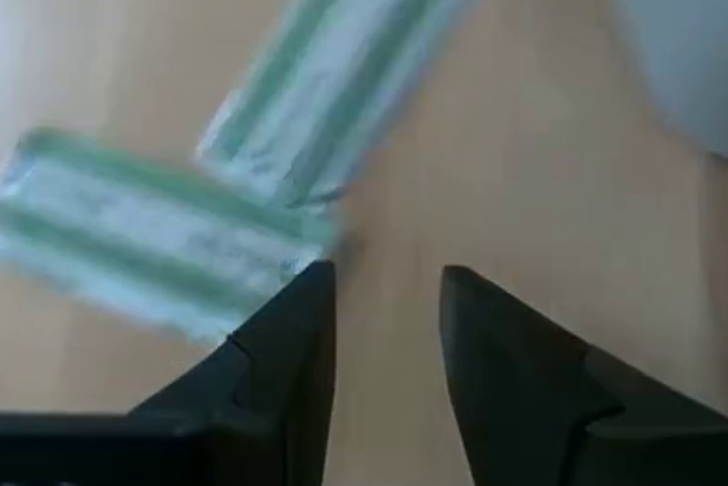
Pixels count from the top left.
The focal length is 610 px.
Question: For the fingers to point straight at the narrow green-striped strip packet @ <297, 123>, how much horizontal and vertical travel is needed?
Answer: left 21 mm, then up 22 mm

